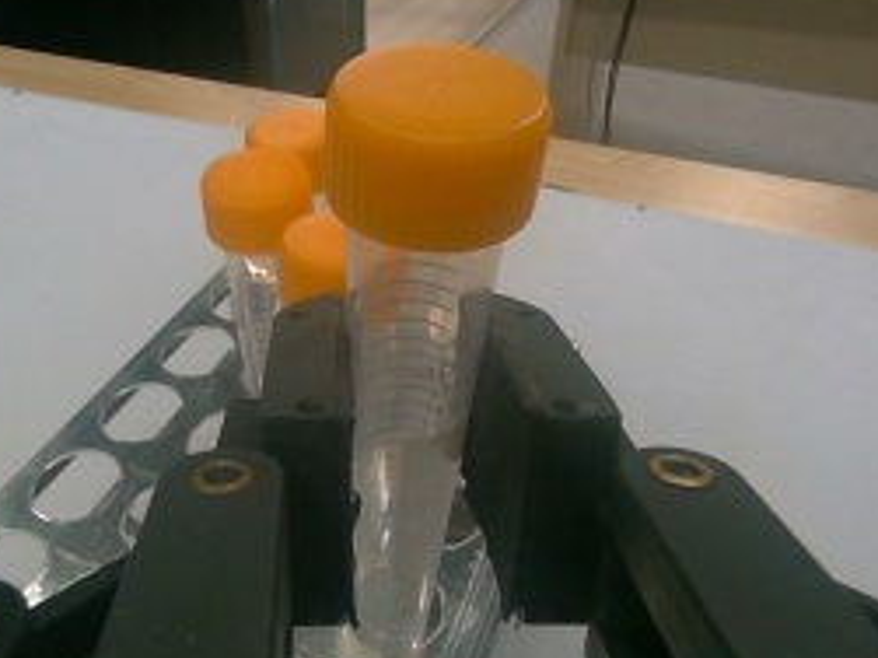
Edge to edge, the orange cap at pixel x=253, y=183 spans 1.9 centimeters.
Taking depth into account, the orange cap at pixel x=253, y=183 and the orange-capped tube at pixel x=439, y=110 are 8.5 centimeters apart.
